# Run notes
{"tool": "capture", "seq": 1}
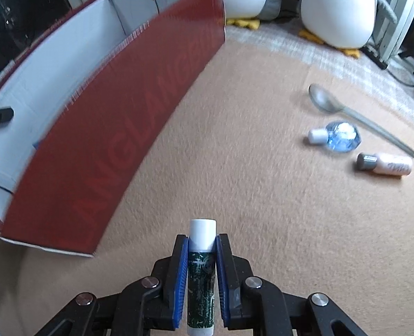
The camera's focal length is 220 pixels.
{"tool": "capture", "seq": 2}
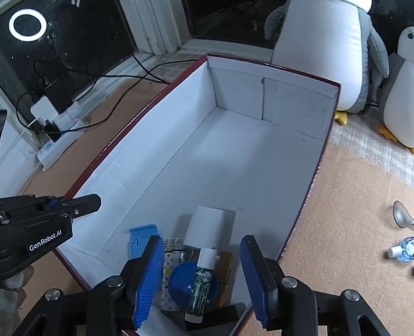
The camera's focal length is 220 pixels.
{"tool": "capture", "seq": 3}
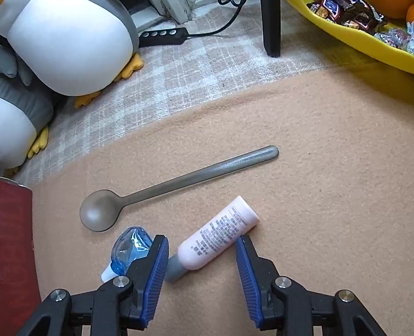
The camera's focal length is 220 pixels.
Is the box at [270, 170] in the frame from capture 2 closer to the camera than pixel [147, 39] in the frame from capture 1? No
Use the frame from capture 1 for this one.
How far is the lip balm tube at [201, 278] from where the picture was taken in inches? 3.9
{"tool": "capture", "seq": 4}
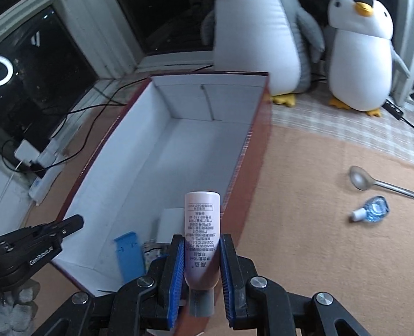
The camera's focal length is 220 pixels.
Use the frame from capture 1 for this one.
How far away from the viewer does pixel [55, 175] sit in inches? 4.1
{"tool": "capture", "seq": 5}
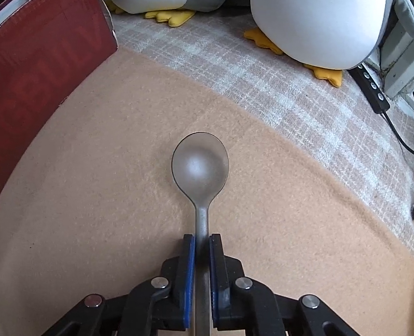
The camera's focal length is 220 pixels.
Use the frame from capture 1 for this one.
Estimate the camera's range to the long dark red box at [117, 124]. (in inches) 5.7
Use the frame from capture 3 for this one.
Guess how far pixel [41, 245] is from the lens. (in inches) 7.4
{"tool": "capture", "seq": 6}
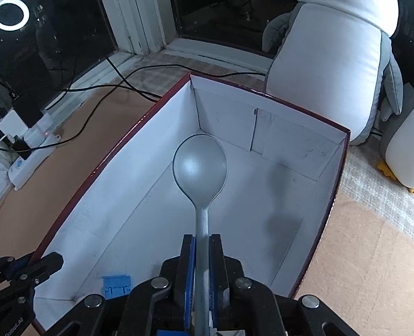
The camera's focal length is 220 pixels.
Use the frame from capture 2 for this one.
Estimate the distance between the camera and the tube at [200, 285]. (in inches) 6.6
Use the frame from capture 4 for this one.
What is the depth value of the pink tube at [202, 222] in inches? 4.4
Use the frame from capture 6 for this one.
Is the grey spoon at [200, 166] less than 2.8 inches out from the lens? No
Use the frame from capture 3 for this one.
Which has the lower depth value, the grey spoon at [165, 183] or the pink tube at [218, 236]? pink tube
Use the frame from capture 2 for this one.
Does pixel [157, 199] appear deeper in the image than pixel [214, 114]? No
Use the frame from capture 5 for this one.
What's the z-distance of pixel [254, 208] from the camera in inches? 5.2
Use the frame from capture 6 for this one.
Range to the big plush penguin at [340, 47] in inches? 7.1
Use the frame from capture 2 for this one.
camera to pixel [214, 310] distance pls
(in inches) 6.9
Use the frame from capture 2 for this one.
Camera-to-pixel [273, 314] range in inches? 2.4
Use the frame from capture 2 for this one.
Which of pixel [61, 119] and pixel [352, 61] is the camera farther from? pixel [61, 119]
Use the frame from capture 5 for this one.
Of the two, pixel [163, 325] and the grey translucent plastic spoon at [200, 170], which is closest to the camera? pixel [163, 325]
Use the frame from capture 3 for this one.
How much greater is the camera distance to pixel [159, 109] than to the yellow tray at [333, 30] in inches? 2.7
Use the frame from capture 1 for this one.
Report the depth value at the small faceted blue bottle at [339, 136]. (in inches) 7.0
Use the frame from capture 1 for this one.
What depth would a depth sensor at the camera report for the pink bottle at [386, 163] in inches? 6.2
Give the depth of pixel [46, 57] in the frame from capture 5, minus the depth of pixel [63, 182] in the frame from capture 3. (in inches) -3.3
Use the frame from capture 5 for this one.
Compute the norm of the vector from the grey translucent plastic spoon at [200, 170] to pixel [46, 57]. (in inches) 6.0
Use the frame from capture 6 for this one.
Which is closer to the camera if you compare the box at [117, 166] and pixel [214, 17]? box at [117, 166]
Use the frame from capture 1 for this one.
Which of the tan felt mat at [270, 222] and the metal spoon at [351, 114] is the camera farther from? metal spoon
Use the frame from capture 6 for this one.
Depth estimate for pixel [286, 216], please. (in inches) 9.5
